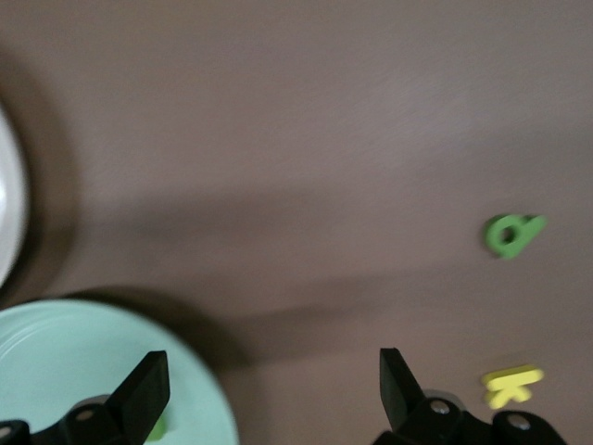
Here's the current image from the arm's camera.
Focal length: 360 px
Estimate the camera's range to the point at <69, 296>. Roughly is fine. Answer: 0.23 metres
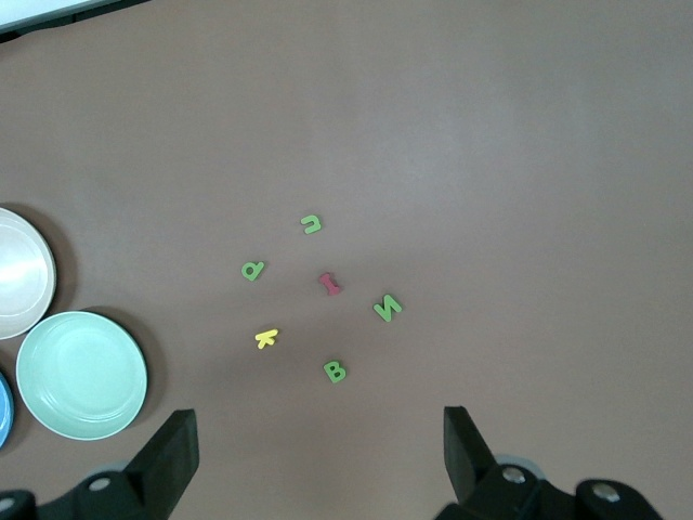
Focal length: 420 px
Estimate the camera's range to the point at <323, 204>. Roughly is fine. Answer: 0.60 metres
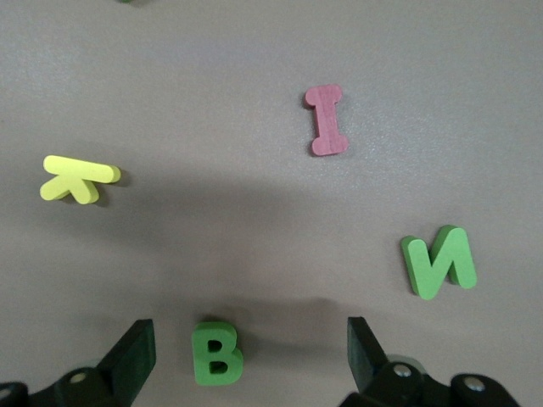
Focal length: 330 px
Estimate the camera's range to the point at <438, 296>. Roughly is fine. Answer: 0.17 metres
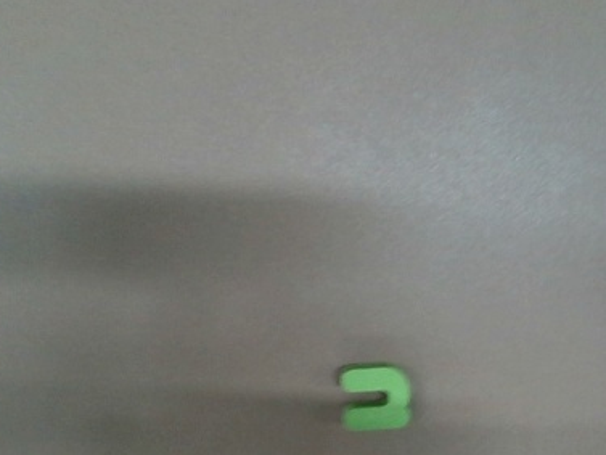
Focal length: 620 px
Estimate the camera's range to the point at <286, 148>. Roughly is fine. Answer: 0.22 metres
